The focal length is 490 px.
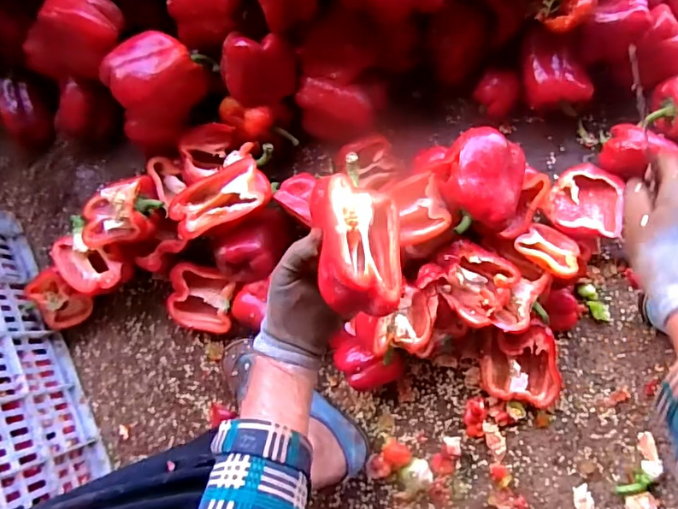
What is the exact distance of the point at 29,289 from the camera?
73.0 centimetres

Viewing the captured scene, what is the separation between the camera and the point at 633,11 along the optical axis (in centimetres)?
54.2

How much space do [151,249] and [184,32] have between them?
0.291 metres

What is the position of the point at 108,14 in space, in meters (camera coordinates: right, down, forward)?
(-0.297, -0.313, 0.668)

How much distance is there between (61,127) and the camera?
2.454ft

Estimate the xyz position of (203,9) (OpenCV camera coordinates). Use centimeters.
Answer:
(-16.6, -30.5, 62.1)

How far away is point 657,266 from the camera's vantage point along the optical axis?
39.5cm

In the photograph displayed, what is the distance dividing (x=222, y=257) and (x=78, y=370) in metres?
0.294

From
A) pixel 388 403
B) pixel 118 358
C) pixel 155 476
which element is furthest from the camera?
pixel 118 358

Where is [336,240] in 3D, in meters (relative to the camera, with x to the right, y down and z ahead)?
(0.000, -0.012, 0.411)

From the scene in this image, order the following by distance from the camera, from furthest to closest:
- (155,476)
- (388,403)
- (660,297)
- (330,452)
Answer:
(388,403), (330,452), (155,476), (660,297)

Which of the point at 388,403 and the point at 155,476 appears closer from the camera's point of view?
the point at 155,476

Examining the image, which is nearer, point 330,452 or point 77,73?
point 330,452

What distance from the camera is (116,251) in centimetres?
72.0

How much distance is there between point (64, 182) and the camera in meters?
0.803

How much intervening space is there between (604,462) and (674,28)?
1.849 ft

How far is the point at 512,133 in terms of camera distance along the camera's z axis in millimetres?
681

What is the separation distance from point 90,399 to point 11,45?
0.512m

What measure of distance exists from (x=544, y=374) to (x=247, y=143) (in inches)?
19.74

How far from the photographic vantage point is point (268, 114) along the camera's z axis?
663 millimetres

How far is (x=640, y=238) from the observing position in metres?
0.410

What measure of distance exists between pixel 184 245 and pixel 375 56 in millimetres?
362

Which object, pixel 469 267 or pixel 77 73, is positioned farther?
pixel 77 73
